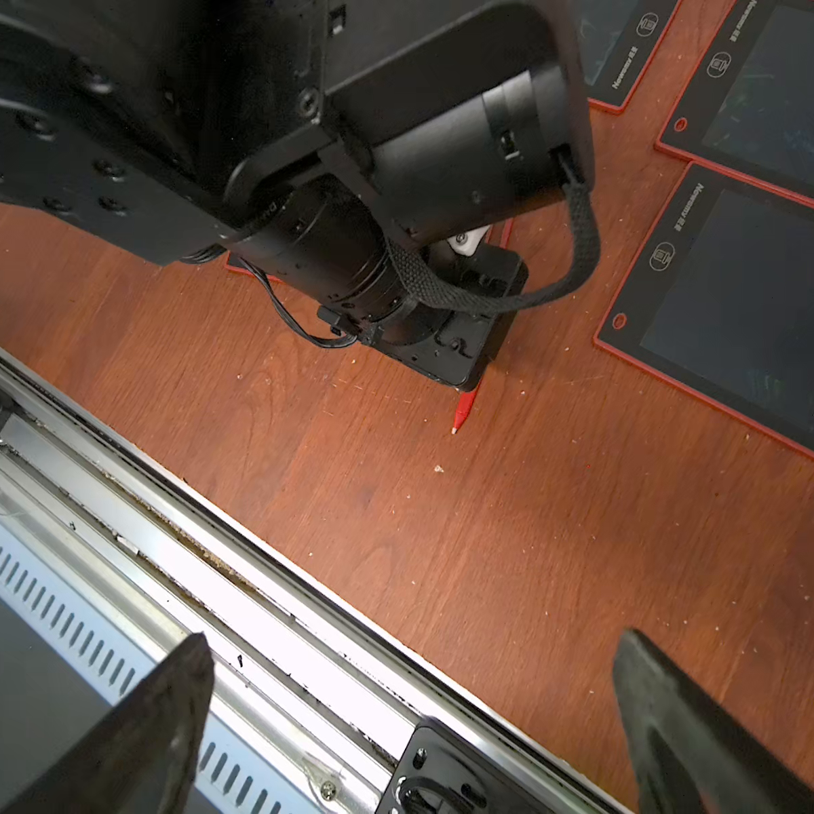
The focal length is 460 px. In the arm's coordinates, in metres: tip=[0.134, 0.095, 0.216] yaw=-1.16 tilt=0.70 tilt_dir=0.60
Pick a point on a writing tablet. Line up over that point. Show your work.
Writing tablet: at (621, 26)
Going straight down, the gripper lands at: (475, 563)
Gap right in the image ≈ 0.117 m
Gap up in the image ≈ 0.366 m
Image right, in the arm's axes = (cos(yaw), sin(yaw)) = (cos(-1.16), sin(-1.16)) = (0.399, -0.917)
Image up, in the arm's axes = (-sin(yaw), cos(yaw)) = (0.917, 0.399)
Move = gap right × image right + gap up × image up = 0.117 × (0.399, -0.917) + 0.366 × (0.917, 0.399) = (0.382, 0.039) m
New position = tip + move = (0.134, 0.095) + (0.382, 0.039) = (0.516, 0.134) m
Distance to move = √(0.382² + 0.039²) = 0.384 m
Lined up before moving (within 0.02 m)? 0.384 ≥ 0.02, so no
